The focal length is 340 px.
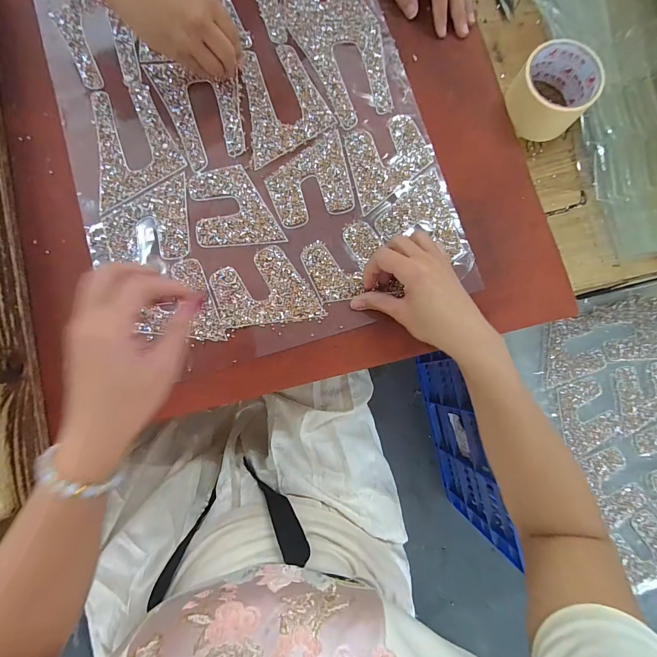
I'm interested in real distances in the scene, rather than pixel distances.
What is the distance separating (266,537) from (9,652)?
203 mm

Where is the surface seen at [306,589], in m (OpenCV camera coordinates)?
(-0.016, 0.197, 0.253)

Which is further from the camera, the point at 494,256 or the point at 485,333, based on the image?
the point at 494,256

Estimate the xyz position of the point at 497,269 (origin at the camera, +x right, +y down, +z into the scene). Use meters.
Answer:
(0.193, -0.068, 0.382)

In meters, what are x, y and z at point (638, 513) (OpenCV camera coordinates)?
(0.444, 0.265, 0.480)

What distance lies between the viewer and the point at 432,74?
410 millimetres

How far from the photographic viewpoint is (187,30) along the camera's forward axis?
1.053 feet

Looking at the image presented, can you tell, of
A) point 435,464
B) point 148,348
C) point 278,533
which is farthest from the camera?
point 435,464

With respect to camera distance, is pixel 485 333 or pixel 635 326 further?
pixel 635 326

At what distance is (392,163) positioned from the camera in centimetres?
39.4

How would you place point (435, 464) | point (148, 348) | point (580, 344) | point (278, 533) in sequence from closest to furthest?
1. point (148, 348)
2. point (278, 533)
3. point (580, 344)
4. point (435, 464)

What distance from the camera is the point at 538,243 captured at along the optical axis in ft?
1.253

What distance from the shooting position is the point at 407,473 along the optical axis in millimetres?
1047

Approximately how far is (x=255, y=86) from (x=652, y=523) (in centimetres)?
79.7

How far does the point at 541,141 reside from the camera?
408mm

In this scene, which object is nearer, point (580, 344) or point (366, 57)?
point (366, 57)

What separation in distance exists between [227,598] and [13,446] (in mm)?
246

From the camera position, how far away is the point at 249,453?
1.690ft

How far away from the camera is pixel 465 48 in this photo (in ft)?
1.348

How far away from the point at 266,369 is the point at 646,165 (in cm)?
49.5

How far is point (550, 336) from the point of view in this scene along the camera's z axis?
517 millimetres

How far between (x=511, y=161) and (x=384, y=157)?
0.497 ft

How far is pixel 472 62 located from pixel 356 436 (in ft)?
1.635
